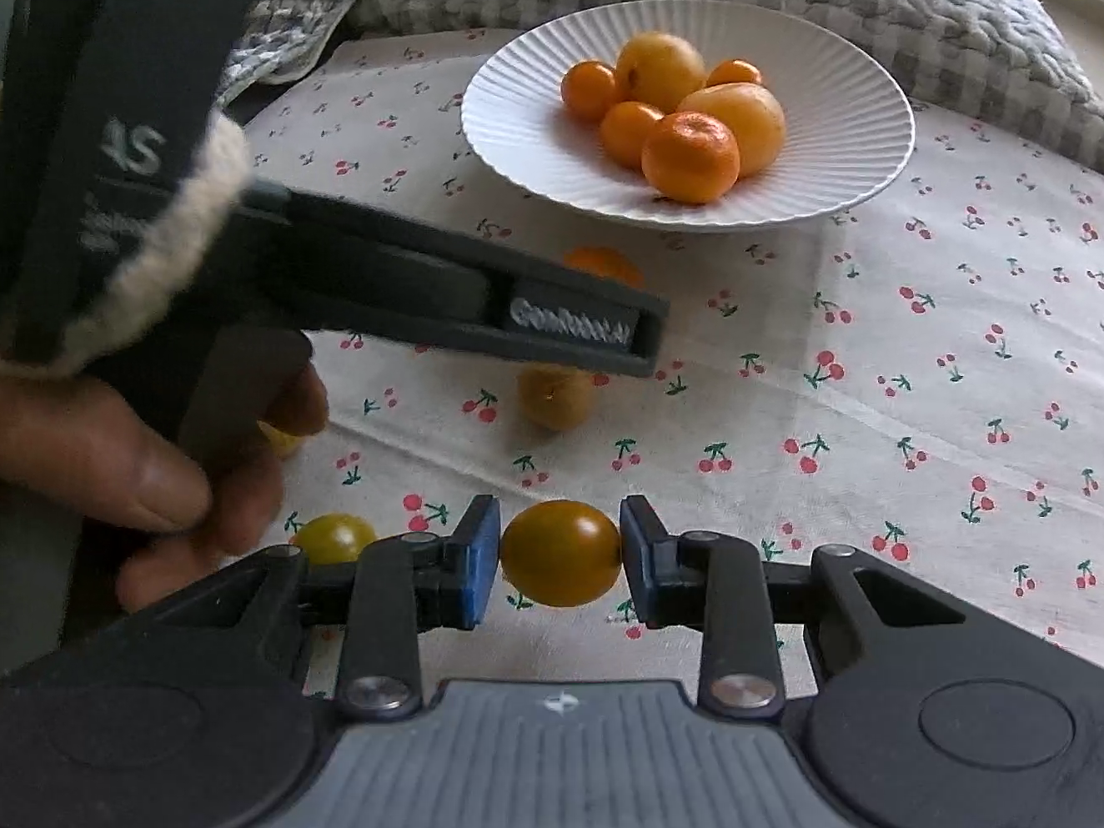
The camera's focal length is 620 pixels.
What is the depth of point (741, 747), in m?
0.048
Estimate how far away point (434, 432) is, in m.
0.220
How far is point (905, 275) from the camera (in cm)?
24.0
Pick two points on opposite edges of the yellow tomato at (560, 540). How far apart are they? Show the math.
Physical span ≈ 2.4 cm
Opposite edges: (560, 499), (560, 607)
Span in pixels = 607 - 499 = 108 px
